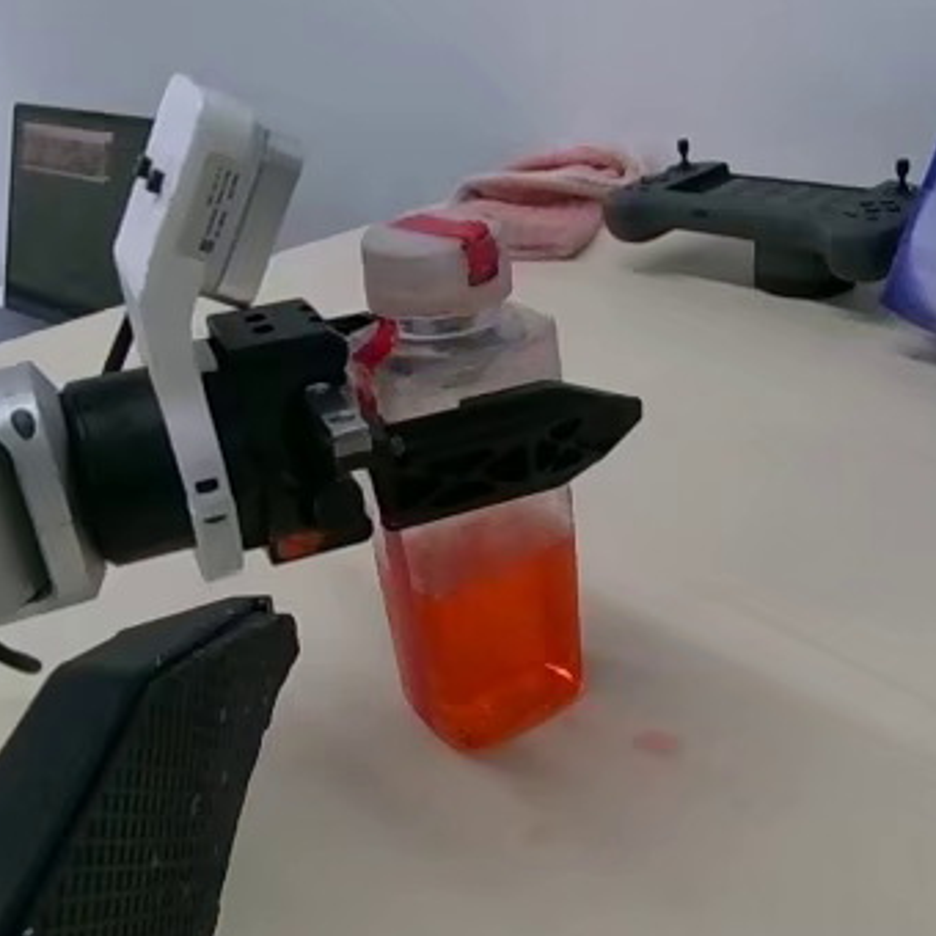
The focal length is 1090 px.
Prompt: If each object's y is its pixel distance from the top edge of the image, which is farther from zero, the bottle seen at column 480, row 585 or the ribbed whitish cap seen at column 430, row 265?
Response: the bottle

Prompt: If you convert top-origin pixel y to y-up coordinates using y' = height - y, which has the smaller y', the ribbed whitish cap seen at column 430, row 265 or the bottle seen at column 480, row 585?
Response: the bottle

